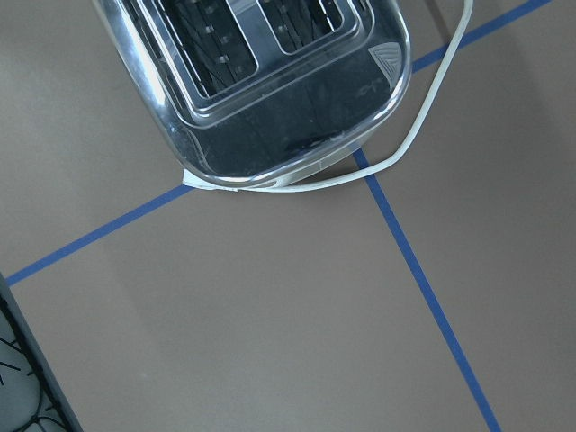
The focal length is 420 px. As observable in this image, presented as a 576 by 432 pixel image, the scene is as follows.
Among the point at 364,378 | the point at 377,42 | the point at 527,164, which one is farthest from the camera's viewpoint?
the point at 364,378

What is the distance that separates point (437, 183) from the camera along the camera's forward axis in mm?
404

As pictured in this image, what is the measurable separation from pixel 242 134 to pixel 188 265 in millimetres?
235

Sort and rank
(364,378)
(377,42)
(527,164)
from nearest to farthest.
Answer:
1. (377,42)
2. (527,164)
3. (364,378)

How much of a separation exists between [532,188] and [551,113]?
71 millimetres

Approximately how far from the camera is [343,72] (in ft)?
0.745

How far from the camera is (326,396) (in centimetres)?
43.1

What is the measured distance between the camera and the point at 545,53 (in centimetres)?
38.6

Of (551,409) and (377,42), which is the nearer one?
(377,42)

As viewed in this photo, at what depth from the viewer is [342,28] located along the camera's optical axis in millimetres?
228

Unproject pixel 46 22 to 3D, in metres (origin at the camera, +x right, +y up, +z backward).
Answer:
(-0.250, 0.202, -0.429)

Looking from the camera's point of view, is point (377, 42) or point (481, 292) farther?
point (481, 292)

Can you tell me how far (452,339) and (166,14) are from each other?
14.80 inches

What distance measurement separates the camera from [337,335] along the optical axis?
425 millimetres

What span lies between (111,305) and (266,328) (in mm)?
169

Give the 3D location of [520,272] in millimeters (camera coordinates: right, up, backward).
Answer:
(225, -53, -403)

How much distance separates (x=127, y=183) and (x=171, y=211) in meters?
0.055

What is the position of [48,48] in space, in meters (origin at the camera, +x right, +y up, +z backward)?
(-0.249, 0.176, -0.431)

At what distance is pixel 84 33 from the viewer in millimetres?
426

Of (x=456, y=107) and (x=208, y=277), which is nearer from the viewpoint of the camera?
(x=456, y=107)

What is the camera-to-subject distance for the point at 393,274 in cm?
41.5

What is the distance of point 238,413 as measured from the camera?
1.449ft

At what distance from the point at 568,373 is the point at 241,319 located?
1.073 ft
